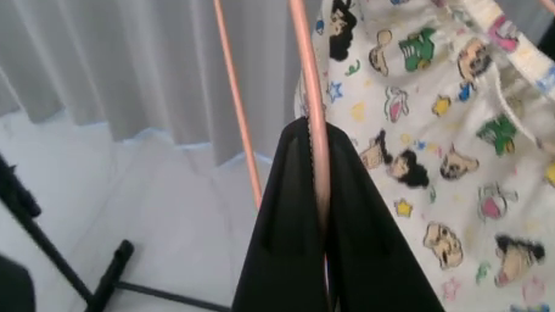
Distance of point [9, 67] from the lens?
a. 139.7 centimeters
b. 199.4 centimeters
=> a
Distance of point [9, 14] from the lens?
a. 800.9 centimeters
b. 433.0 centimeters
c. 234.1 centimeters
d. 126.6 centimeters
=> d
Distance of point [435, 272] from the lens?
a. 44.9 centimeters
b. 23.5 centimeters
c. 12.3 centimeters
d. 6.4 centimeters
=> a
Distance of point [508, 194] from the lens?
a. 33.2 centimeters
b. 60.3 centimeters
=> a
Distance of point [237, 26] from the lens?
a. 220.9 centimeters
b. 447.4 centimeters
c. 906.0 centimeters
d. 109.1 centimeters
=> d
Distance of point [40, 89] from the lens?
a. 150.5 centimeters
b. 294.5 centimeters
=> a
